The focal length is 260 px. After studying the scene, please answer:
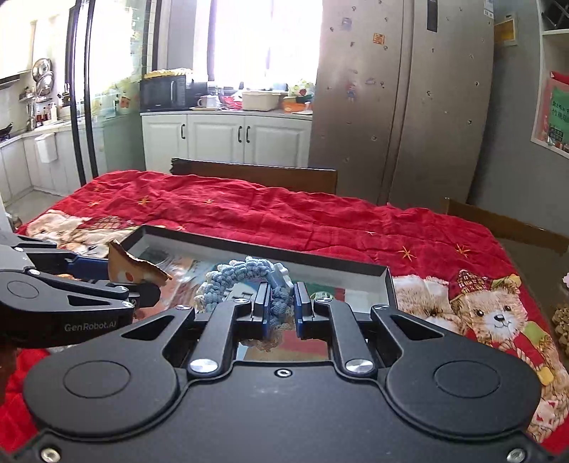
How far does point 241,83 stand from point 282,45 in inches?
17.90

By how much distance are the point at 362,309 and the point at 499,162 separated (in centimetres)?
127.5

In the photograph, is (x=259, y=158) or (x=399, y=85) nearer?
(x=399, y=85)

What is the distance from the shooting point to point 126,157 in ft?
6.225

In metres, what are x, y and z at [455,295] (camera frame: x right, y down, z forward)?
(0.228, 0.094, 0.286)

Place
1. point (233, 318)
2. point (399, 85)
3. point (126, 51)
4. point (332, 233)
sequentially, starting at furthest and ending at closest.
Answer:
point (126, 51) > point (399, 85) > point (332, 233) > point (233, 318)

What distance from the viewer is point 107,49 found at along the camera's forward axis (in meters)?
1.362

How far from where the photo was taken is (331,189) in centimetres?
62.8

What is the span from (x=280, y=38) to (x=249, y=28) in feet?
0.939

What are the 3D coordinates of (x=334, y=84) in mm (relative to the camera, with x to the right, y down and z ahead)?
(242, -657, 1110)

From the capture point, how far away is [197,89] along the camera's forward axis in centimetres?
175.5

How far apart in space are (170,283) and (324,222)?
0.877ft

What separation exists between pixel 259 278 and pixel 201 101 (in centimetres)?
194.6

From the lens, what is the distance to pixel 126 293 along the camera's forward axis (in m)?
0.140

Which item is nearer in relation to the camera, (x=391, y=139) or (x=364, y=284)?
(x=364, y=284)

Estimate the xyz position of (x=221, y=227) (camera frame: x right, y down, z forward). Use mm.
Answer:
(-96, 4, 406)

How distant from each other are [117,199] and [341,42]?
1.136m

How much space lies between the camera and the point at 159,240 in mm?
326

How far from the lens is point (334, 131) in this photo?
1224mm

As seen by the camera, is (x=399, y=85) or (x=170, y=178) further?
(x=399, y=85)

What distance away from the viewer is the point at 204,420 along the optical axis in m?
0.038

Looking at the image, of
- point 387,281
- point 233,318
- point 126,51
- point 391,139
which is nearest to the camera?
point 233,318

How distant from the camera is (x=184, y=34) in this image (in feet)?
5.679
